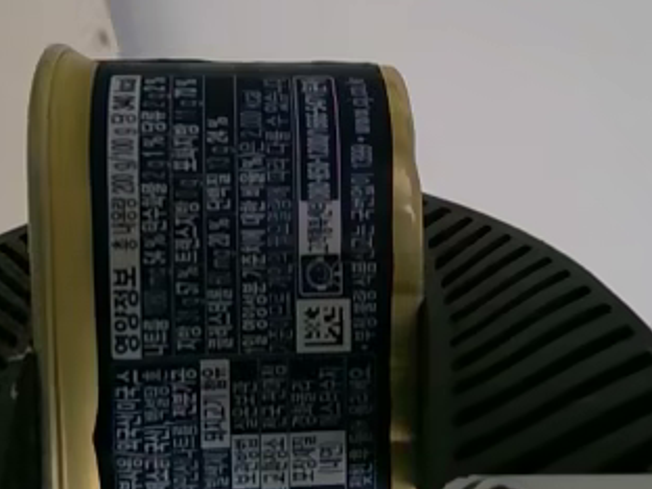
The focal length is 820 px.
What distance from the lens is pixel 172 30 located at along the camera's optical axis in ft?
2.496

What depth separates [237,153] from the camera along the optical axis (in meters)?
0.101

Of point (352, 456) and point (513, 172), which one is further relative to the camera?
point (513, 172)

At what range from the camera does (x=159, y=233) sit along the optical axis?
0.100 m

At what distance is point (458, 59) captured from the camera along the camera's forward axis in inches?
25.63

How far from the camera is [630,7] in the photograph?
57.2cm

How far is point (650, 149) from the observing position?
25.47 inches

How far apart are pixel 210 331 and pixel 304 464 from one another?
0.021 metres

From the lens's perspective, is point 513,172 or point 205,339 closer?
point 205,339

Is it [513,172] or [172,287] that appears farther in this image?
[513,172]

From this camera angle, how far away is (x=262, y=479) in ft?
0.341

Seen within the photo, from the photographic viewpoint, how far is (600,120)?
0.645 meters

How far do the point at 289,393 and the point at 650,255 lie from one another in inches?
26.94

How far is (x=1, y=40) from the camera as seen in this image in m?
0.619

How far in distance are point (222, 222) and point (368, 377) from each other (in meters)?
0.027

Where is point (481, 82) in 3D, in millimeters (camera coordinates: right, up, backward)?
(126, 132, -659)

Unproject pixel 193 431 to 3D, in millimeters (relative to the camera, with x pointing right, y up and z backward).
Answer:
(-16, -23, -102)

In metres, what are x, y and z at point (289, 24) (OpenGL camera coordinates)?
(-0.032, 0.190, -0.695)

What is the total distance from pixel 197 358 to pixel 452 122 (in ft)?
2.040

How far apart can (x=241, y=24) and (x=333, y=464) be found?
0.663m

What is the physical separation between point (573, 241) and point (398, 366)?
67.9 centimetres
